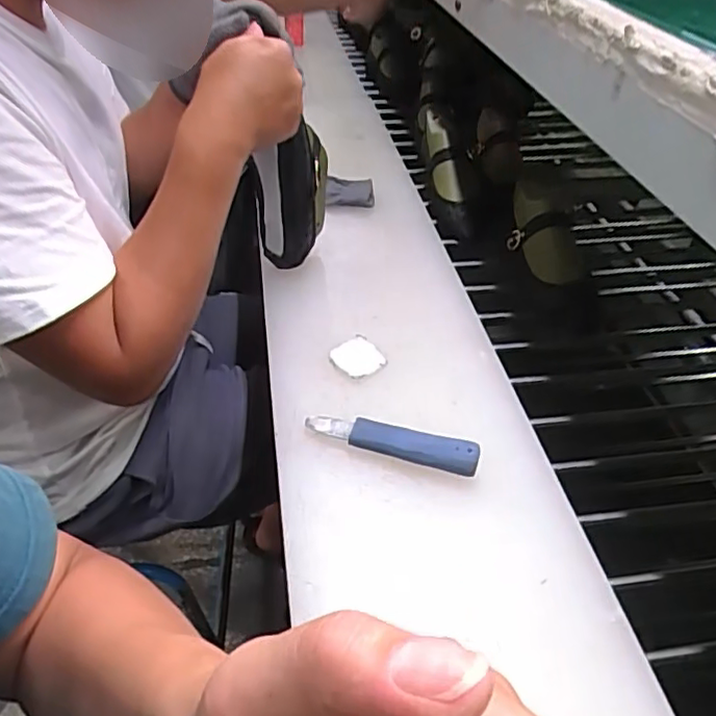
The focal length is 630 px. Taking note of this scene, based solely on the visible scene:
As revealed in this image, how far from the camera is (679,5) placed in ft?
2.027

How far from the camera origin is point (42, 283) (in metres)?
0.447

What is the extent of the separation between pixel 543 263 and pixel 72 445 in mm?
617

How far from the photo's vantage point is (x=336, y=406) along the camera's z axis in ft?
1.982

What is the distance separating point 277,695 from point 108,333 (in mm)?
418

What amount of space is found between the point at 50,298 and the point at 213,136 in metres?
0.197

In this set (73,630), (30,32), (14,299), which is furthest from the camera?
(30,32)

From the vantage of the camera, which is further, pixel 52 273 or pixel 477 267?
pixel 477 267

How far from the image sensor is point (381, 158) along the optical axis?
1122 millimetres

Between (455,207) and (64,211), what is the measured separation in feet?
2.097

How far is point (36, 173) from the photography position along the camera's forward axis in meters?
0.451

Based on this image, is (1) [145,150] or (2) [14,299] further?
(1) [145,150]

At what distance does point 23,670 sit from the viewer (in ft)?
1.092

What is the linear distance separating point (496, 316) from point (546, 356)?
86 mm

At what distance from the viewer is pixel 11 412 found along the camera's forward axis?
617 mm

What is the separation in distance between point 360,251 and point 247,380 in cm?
22.9

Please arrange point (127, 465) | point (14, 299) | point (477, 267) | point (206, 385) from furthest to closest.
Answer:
point (477, 267)
point (206, 385)
point (127, 465)
point (14, 299)

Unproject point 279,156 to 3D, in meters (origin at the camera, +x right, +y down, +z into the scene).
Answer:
(-0.082, -0.210, 0.662)

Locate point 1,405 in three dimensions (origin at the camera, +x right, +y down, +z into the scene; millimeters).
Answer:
(-341, 45, 608)

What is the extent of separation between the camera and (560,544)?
0.496m

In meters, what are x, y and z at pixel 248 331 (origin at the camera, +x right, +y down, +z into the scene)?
(-0.190, -0.046, 1.099)

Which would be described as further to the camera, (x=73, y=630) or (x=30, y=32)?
(x=30, y=32)

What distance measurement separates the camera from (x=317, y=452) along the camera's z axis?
22.54 inches
